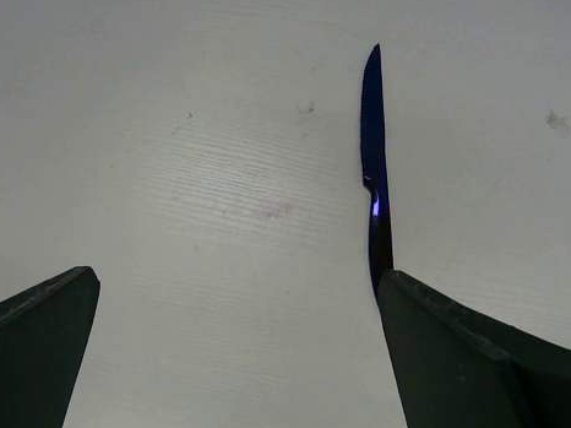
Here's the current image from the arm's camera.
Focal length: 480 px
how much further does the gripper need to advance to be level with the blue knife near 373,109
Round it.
22 cm

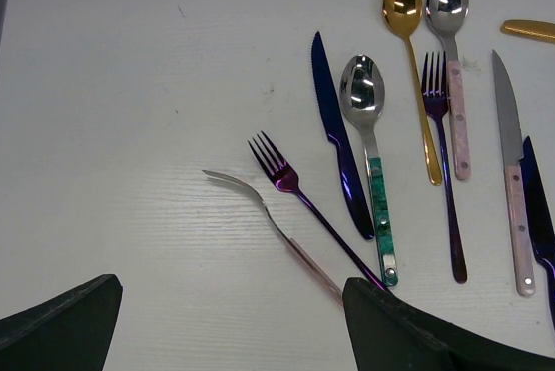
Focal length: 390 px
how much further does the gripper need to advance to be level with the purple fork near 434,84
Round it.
27 cm

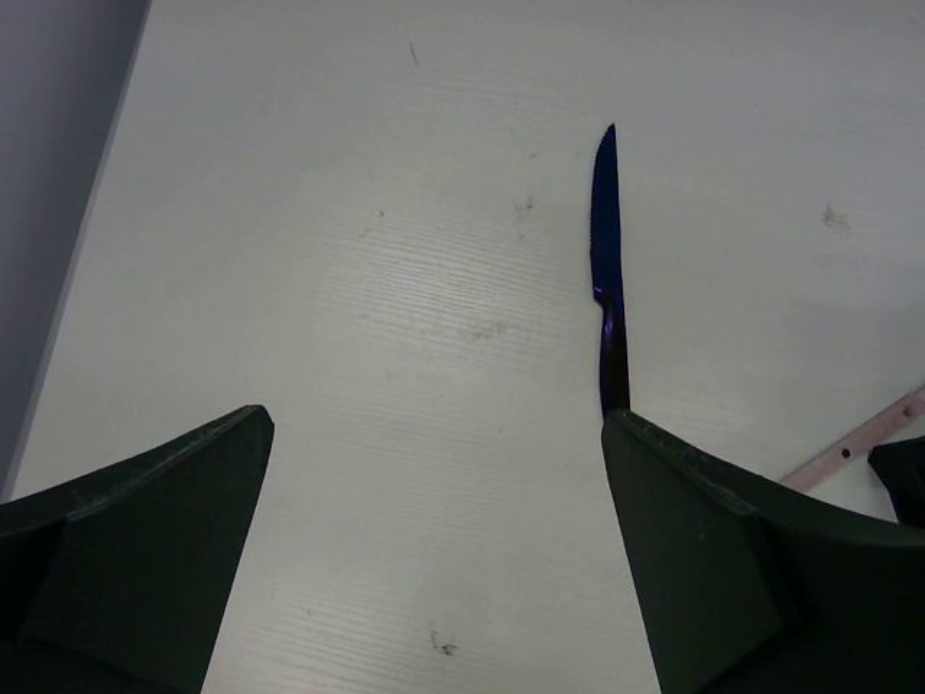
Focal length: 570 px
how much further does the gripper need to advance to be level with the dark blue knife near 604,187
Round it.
23 cm

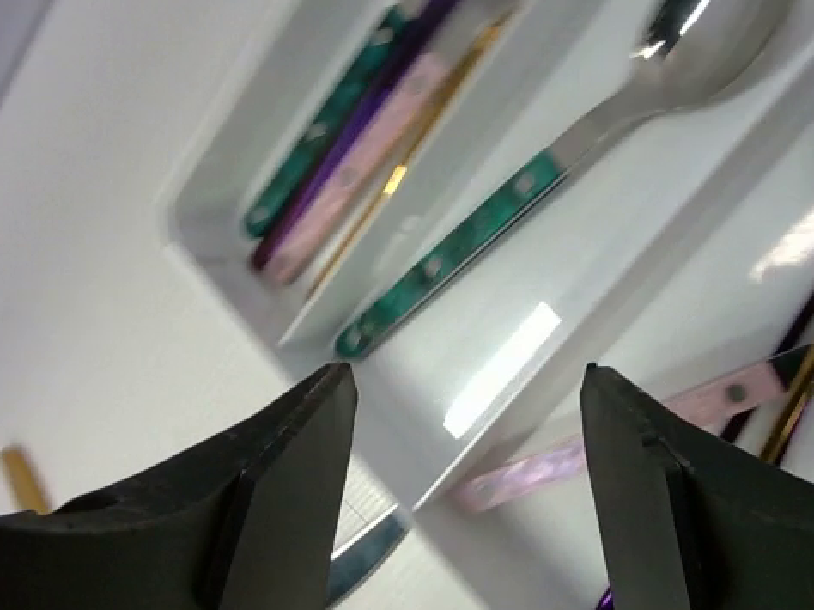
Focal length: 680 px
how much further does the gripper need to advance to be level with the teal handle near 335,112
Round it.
15 cm

